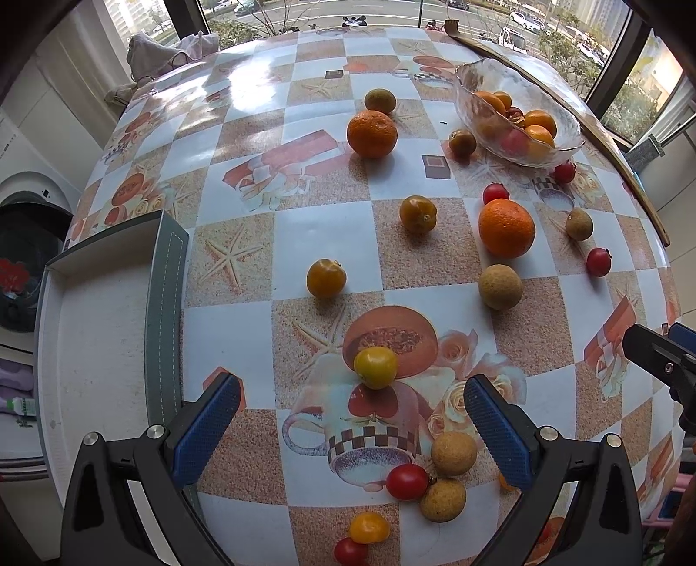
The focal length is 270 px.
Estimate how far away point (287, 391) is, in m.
0.140
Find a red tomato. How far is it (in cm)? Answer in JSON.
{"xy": [407, 482], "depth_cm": 10.9}
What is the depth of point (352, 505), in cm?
12.0
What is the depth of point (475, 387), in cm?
9.7
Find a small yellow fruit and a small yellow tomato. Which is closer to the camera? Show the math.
Small yellow fruit: pixel (380, 99), depth: about 17.8 cm
Small yellow tomato: pixel (375, 364), depth: about 12.7 cm
Comparison: 12.7 < 17.8
Answer: small yellow tomato
